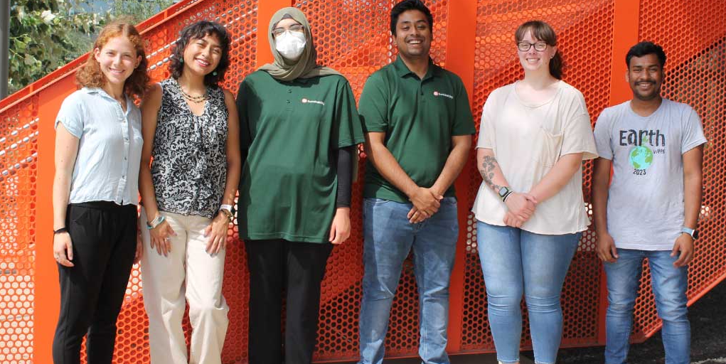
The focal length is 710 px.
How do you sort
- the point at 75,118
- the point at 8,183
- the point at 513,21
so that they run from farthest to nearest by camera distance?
1. the point at 513,21
2. the point at 8,183
3. the point at 75,118

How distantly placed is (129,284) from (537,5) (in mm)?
3059

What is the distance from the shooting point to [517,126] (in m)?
3.87

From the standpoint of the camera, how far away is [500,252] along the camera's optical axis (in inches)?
154

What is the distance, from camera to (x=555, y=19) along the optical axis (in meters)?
4.58

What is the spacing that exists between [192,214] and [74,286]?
0.66 meters

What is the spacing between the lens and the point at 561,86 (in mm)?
3900

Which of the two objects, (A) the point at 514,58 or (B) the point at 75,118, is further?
(A) the point at 514,58

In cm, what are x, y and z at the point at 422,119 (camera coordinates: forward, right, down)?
(393, 33, -35)

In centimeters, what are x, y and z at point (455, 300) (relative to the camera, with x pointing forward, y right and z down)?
(451, 59, 76)

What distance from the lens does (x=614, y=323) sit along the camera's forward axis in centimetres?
405

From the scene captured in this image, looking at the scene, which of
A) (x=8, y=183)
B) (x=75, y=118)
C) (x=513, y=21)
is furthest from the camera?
(x=513, y=21)

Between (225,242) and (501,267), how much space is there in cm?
152

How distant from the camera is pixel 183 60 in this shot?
364 centimetres

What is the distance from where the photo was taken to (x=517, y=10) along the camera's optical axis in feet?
14.8

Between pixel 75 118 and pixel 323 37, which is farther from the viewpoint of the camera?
pixel 323 37

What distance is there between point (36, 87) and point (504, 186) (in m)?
2.64

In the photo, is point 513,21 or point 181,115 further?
point 513,21

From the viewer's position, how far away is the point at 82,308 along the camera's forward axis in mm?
3273

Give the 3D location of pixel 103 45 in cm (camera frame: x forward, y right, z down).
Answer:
(331, -121, -64)

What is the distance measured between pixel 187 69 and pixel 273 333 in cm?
150

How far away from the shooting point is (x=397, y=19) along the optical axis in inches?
157

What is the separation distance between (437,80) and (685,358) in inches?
82.1
